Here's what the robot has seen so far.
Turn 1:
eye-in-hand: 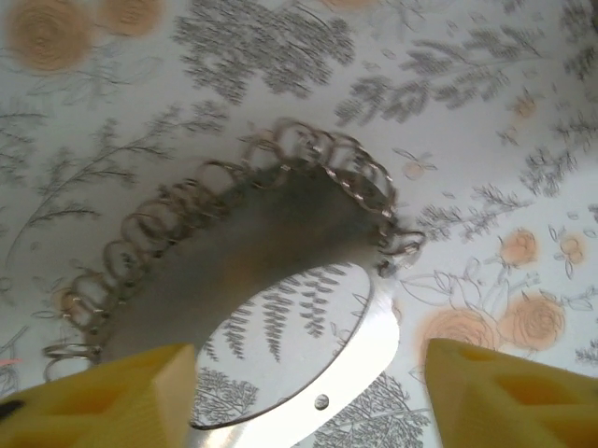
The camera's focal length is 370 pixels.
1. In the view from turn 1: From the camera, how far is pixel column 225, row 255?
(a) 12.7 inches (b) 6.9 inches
(b) 6.9 inches
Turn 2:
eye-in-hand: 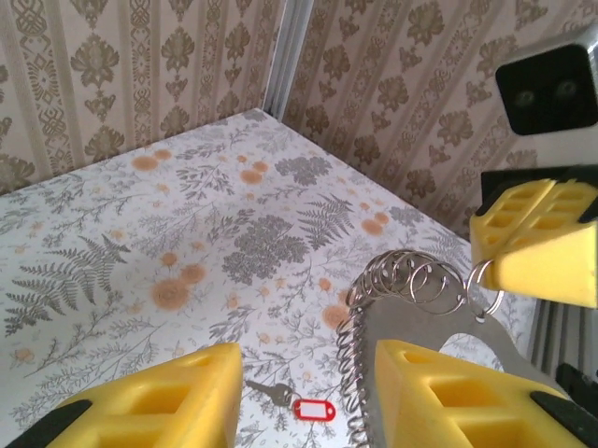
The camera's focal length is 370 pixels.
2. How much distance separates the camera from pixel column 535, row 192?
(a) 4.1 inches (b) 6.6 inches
(b) 6.6 inches
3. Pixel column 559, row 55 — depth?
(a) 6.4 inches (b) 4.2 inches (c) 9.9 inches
(a) 6.4 inches
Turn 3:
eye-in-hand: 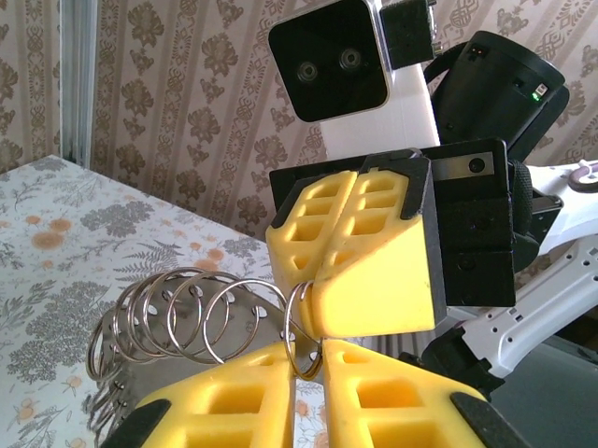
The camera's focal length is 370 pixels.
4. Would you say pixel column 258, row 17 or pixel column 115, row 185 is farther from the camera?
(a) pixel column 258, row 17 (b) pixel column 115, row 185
(b) pixel column 115, row 185
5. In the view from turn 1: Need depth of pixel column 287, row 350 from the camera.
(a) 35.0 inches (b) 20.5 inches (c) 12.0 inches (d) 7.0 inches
(d) 7.0 inches
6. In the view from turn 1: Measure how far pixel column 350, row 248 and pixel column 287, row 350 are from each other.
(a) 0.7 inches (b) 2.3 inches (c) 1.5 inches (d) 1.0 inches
(b) 2.3 inches
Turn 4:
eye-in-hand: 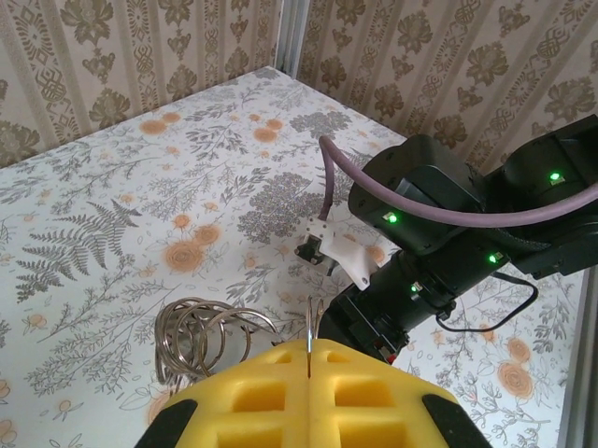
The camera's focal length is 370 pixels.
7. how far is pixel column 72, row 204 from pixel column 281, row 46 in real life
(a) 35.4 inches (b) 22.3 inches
(b) 22.3 inches
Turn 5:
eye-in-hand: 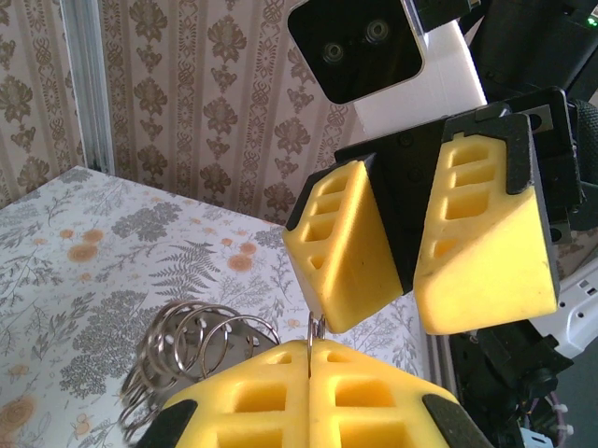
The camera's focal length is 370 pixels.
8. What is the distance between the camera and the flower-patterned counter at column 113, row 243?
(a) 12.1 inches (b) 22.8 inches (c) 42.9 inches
(b) 22.8 inches
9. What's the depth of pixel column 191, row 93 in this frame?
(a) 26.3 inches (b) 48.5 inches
(a) 26.3 inches
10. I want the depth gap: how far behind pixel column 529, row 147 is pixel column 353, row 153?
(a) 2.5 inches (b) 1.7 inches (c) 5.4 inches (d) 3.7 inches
(a) 2.5 inches
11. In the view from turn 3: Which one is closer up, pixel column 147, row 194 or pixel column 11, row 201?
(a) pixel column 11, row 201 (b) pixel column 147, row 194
(a) pixel column 11, row 201
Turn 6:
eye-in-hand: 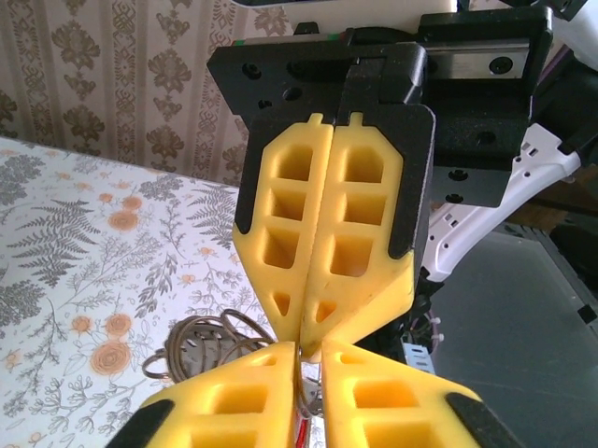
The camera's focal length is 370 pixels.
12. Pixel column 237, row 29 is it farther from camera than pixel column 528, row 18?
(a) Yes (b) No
(a) Yes
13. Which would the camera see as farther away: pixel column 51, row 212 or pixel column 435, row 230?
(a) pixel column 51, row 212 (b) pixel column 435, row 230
(a) pixel column 51, row 212
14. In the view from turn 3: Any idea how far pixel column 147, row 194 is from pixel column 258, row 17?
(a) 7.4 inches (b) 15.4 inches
(b) 15.4 inches
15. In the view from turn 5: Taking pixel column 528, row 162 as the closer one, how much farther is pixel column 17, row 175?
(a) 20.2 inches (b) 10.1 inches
(a) 20.2 inches
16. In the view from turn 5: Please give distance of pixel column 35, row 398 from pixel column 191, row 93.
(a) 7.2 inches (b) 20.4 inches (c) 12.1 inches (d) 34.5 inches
(b) 20.4 inches
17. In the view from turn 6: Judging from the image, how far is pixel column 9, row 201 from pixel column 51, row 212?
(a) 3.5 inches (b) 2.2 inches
(b) 2.2 inches
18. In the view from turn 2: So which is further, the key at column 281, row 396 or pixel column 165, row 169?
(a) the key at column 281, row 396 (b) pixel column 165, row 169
(b) pixel column 165, row 169
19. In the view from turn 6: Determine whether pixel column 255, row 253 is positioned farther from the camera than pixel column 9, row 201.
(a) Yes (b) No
(b) No
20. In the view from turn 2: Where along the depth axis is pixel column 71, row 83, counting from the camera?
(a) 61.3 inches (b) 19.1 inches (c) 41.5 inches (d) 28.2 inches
(b) 19.1 inches
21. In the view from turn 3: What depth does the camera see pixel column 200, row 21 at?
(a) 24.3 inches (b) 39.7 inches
(a) 24.3 inches
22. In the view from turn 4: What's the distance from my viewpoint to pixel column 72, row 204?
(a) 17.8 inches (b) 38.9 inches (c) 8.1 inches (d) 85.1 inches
(a) 17.8 inches
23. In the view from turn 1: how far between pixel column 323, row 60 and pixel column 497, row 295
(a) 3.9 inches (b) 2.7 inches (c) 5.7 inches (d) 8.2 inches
(c) 5.7 inches
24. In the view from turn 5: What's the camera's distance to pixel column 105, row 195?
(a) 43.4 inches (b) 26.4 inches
(b) 26.4 inches
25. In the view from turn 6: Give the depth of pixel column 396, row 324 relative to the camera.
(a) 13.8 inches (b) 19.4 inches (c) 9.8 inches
(b) 19.4 inches
